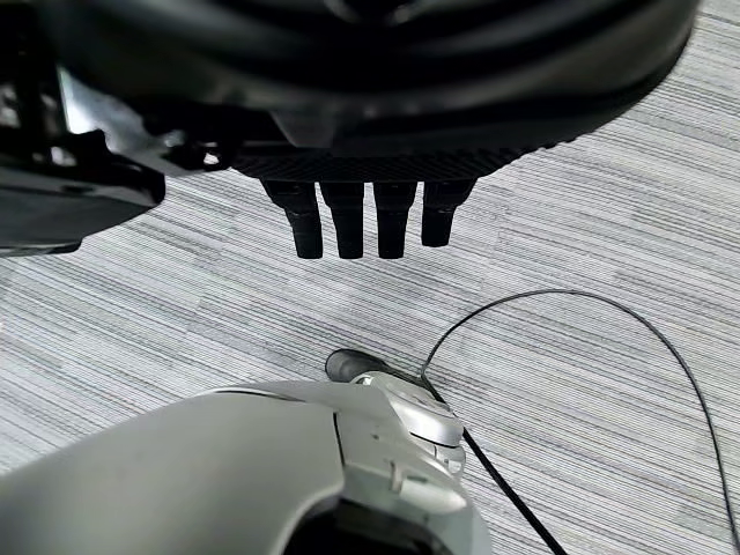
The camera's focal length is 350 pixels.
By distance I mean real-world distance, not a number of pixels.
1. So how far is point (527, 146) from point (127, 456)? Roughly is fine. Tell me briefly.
Straight line: 16 centimeters.
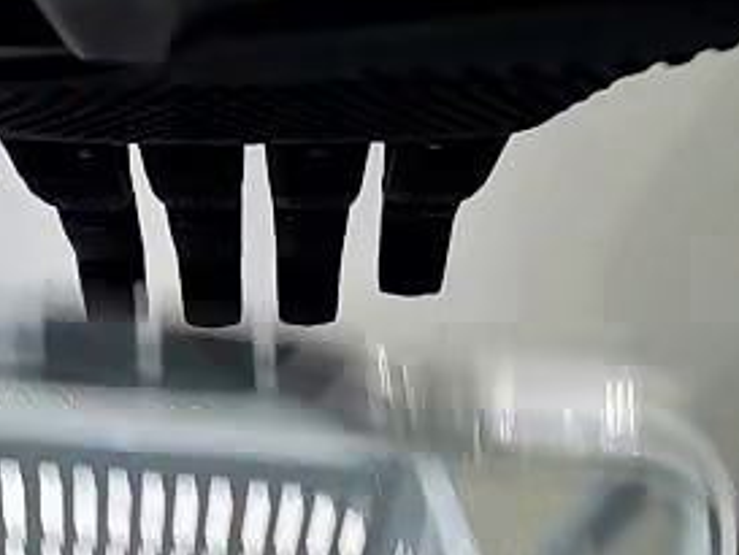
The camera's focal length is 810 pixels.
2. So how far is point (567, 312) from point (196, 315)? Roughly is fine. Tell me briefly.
Straight line: 59 centimeters.
